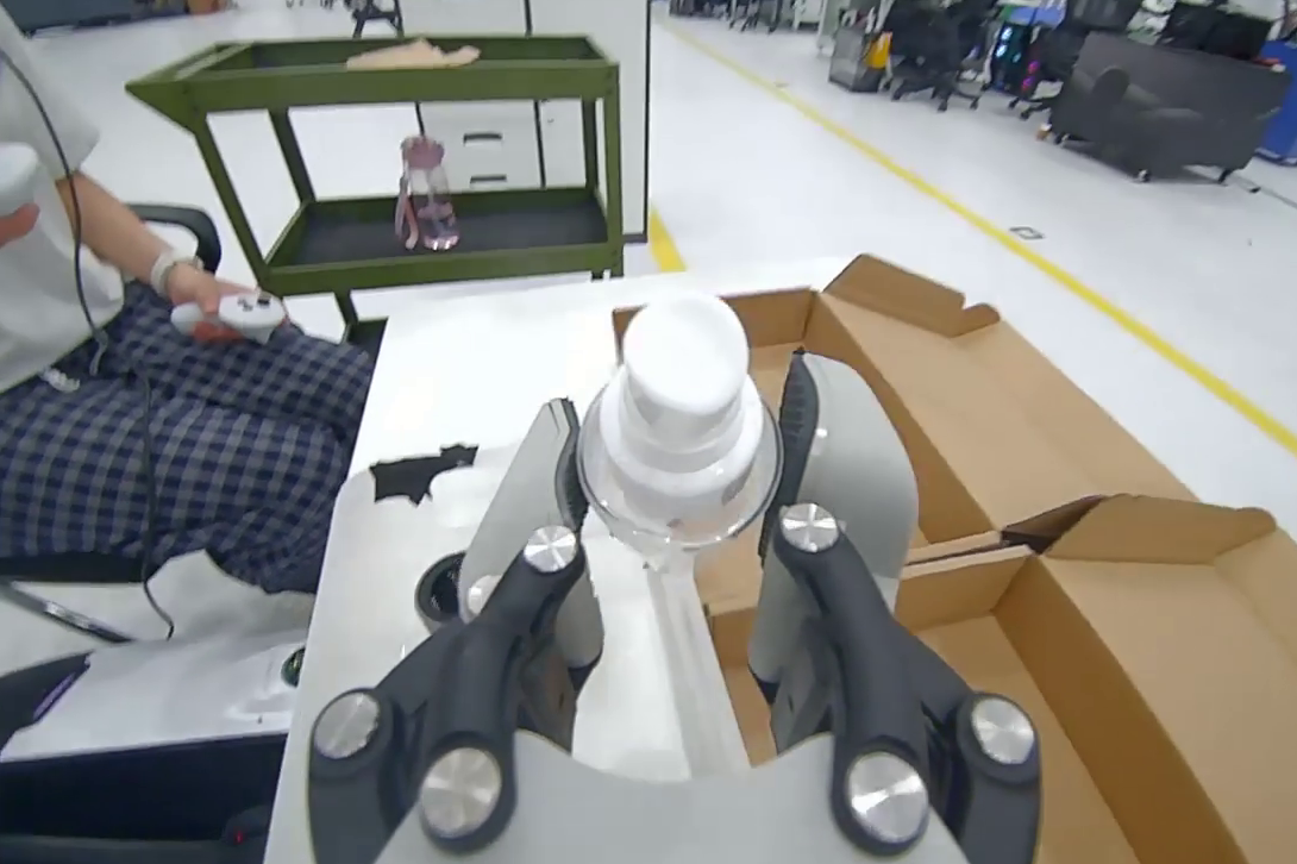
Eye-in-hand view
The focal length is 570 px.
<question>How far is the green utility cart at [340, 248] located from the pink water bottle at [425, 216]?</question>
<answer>18.0 centimetres.</answer>
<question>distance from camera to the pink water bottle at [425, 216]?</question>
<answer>117.6 centimetres.</answer>
